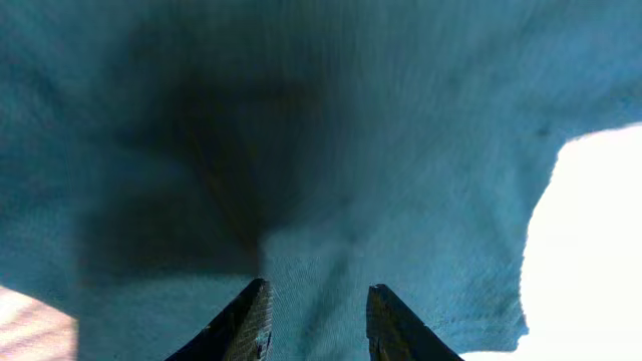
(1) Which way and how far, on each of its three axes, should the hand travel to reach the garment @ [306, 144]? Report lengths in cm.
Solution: left: 0.4 cm / up: 3.8 cm / forward: 2.5 cm
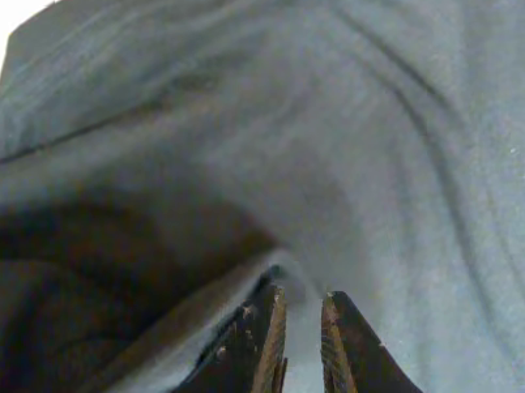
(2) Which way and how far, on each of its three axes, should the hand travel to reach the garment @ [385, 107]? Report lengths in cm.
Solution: right: 3.4 cm / up: 1.2 cm / forward: 10.3 cm
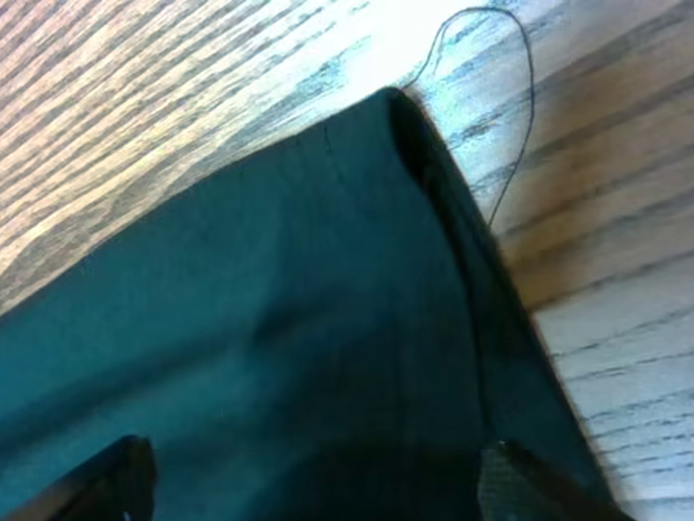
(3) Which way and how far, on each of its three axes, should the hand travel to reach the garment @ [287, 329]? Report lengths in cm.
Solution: left: 0.8 cm / up: 0.4 cm / forward: 4.3 cm
